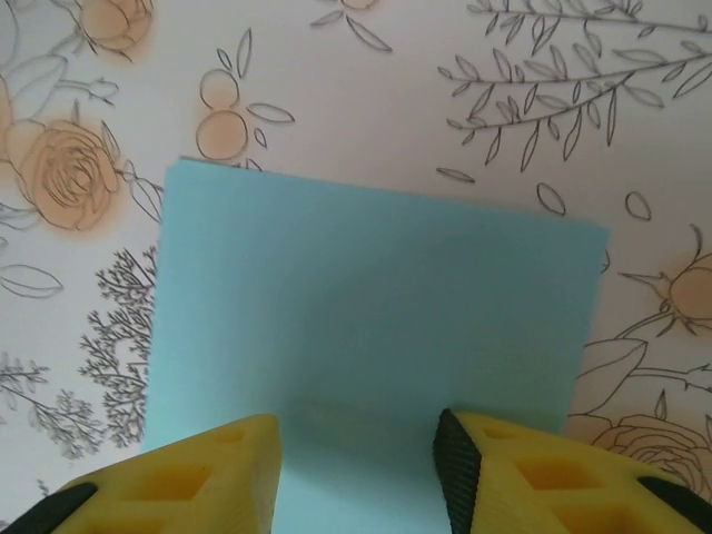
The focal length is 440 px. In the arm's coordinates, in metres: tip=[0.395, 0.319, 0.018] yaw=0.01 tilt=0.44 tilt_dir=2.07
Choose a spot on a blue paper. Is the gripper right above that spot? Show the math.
Blue paper: at (352, 312)
Spot straight below the gripper: (368, 425)
Gap right in the picture ≈ -0.003 m
Gap up in the picture ≈ 0.025 m
Picture right, in the arm's axes = (cos(yaw), sin(yaw)) = (cos(0.01), sin(0.01)) = (1.000, 0.010)
Picture up, in the arm's axes = (-sin(yaw), cos(yaw)) = (-0.010, 1.000)
Move = gap right × picture right + gap up × picture up = -0.003 × (1.000, 0.010) + 0.025 × (-0.010, 1.000) = (-0.003, 0.025) m
Target = tip + move = (0.395, 0.319) + (-0.003, 0.025) = (0.392, 0.344) m
Length of the move = √((-0.003)² + 0.025²) = 0.025 m
Lined up (within 0.02 m)? 0.025 ≥ 0.02, so no
